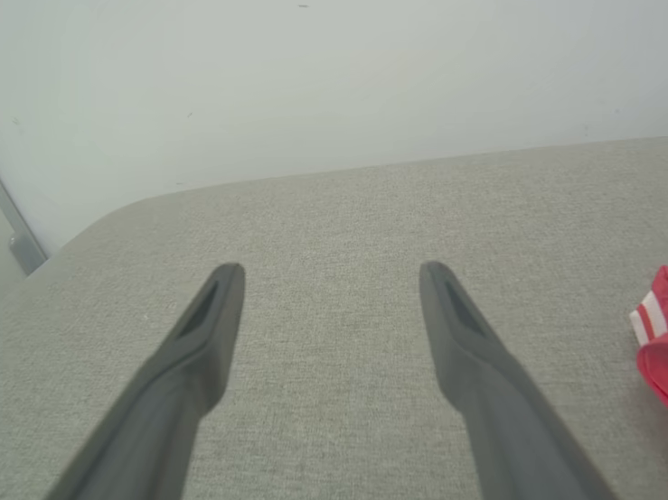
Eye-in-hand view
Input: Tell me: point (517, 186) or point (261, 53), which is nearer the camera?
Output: Point (517, 186)
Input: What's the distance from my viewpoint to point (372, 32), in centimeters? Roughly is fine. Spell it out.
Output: Fifty-nine centimetres
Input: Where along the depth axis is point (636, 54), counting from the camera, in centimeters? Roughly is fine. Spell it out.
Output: Fifty-six centimetres
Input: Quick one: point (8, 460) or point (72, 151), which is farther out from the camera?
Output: Point (72, 151)
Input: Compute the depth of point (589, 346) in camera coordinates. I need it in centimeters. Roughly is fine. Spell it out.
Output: Twenty-three centimetres
